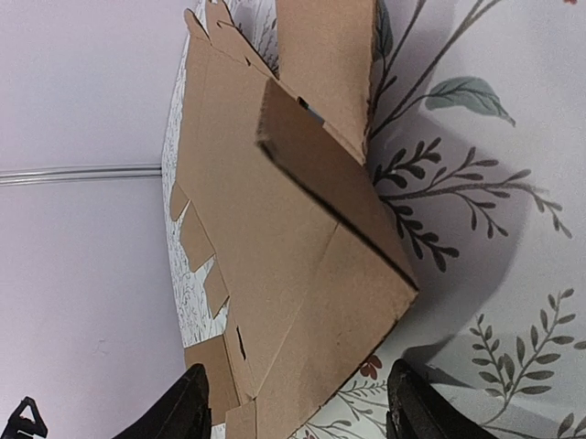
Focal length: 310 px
Prompt: Tell me the up/down offset of the cardboard at 273,194 relative to the end effector's line of sight in the wrist image. Report lengths in cm.
Response: 2.9 up

Prompt: what depth is the cardboard at 273,194 at
Report lengths in cm. Leave out the unit.
Response: 16.4

Prompt: For the cardboard at 273,194, what's the left/right correction for the gripper, in cm?
Response: 1.2 to the left

